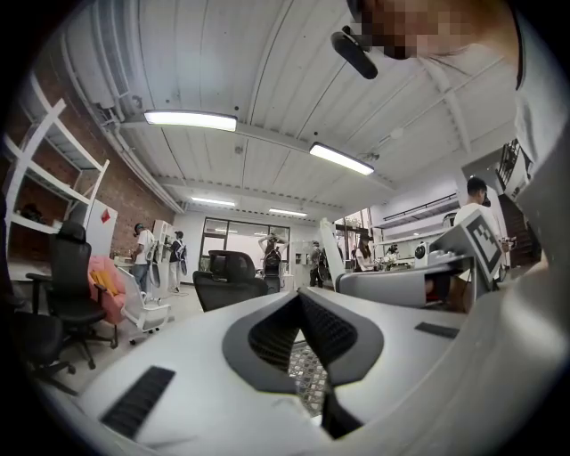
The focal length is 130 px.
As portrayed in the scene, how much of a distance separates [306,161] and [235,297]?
2.263 meters

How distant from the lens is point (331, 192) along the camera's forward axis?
10.754ft

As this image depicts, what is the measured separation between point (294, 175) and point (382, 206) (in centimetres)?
425.3

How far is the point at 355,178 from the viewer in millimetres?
2598

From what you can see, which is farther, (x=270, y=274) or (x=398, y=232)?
(x=398, y=232)

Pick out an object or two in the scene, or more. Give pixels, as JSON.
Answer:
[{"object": "mesh table", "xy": [309, 375]}]

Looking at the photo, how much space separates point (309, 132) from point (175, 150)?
90.70 inches

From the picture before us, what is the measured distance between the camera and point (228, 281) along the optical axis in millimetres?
681

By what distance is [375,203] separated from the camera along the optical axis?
370.3cm

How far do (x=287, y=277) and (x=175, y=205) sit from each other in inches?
141.11

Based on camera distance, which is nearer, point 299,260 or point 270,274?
point 270,274

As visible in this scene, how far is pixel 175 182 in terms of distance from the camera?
2.475m

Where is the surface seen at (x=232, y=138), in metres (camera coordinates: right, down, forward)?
(-0.896, -1.312, 1.702)

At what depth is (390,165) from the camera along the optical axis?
205.7 cm

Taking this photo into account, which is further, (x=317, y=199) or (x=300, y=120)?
(x=317, y=199)

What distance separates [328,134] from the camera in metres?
1.643

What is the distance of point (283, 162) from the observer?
228.1 cm

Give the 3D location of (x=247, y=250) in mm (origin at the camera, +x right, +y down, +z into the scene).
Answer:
(-1431, 795, 4132)
